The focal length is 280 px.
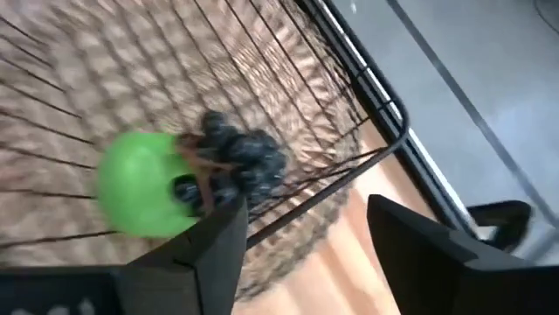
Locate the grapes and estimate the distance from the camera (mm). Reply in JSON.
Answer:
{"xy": [237, 157], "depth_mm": 213}

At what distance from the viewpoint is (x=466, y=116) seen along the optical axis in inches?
59.74

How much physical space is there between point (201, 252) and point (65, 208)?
22.8cm

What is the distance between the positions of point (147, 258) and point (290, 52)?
30.2cm

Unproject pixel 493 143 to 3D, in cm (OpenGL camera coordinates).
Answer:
(111.4, 6.8, -149.6)

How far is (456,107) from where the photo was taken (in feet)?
4.984

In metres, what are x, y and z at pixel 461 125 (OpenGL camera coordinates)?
(0.935, 0.166, -1.491)

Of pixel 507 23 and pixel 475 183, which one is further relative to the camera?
pixel 507 23

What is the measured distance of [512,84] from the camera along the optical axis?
167.2 centimetres

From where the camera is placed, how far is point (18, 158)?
22.9 centimetres

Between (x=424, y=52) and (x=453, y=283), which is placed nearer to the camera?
(x=453, y=283)

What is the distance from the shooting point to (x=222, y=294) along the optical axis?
74 millimetres

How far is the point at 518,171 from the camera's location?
1484mm

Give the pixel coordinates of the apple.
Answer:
[144,185]

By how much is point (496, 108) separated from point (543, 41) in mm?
797

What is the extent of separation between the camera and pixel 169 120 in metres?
0.268

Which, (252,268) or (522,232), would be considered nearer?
(252,268)

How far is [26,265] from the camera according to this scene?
211mm

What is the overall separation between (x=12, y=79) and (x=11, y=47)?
0.106 ft
